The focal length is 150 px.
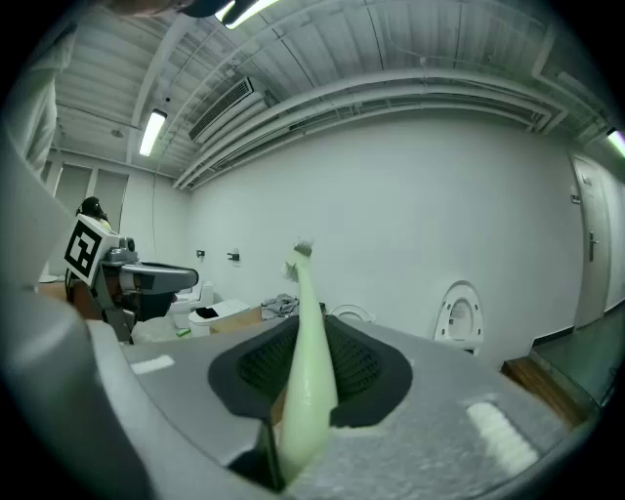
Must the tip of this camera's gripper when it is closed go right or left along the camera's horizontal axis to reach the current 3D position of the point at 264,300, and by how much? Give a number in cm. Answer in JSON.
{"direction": "left", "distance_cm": 57.6}

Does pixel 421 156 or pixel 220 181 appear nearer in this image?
pixel 421 156

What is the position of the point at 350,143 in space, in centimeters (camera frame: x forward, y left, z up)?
(125.0, -36.4, 101.5)

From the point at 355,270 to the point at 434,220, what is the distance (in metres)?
0.756

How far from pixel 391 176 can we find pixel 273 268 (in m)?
1.471

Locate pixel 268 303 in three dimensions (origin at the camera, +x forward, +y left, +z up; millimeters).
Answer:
(1191, 383, -484)

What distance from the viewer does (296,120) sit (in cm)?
126.4

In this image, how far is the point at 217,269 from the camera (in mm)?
2146

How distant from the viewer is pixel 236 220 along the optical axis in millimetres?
1942

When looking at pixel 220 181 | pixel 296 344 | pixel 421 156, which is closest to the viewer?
pixel 296 344

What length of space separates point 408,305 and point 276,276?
130.4 centimetres

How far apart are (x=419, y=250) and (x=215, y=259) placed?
8.903 ft

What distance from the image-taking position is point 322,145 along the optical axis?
54.34 inches

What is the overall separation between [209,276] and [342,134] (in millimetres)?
2880

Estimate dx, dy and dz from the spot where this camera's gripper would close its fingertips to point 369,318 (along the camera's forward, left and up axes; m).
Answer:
(0.831, -0.404, -0.452)

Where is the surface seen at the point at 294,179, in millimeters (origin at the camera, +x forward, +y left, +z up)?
(1520, 200, 736)

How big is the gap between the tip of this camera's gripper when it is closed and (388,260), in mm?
1172

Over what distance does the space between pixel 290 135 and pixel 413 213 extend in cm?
154.2

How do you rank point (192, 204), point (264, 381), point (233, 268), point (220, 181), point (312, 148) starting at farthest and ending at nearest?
1. point (192, 204)
2. point (220, 181)
3. point (233, 268)
4. point (312, 148)
5. point (264, 381)

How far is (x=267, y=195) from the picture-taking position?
1.689 meters

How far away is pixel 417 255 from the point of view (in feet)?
3.301

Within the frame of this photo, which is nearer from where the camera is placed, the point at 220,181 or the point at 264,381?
the point at 264,381

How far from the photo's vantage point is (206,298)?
6.004 ft

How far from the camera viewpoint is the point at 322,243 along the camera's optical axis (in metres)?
1.362

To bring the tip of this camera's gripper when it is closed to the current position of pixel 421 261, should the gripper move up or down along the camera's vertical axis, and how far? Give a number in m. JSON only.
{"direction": "down", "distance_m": 0.059}

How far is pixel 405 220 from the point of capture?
1.049 meters

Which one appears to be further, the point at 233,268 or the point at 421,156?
the point at 233,268
